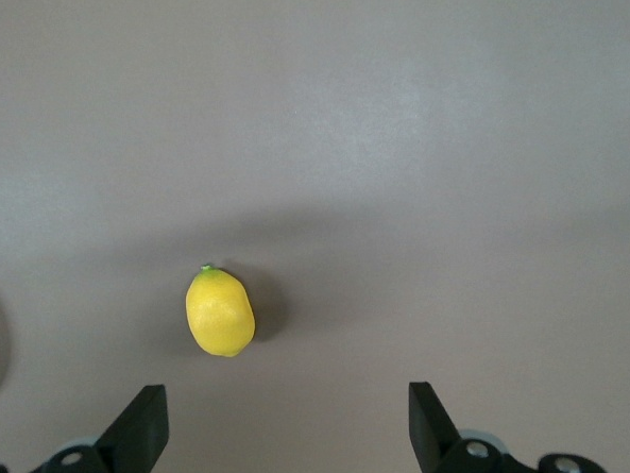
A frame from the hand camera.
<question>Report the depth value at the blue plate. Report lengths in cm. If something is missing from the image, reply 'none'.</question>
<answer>none</answer>
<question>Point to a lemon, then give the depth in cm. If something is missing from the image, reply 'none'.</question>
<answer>(221, 313), 38.3 centimetres</answer>
